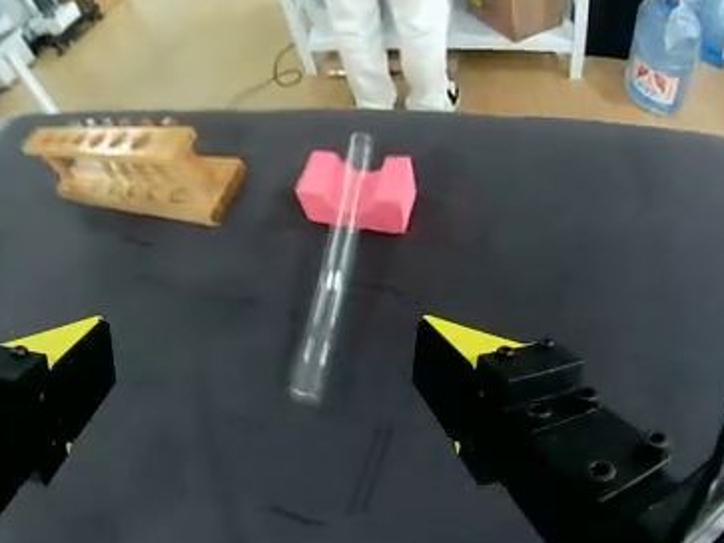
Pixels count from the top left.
Find the pink foam block. Give the pixel, then the depth in inches. Format: JSON
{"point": [393, 196], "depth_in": 11}
What's the range from the camera to the surface at x=571, y=116, in inches? Format: JSON
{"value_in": 51}
What's the distance to the surface at x=312, y=170 from the camera position, in inches? Format: JSON
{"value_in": 12}
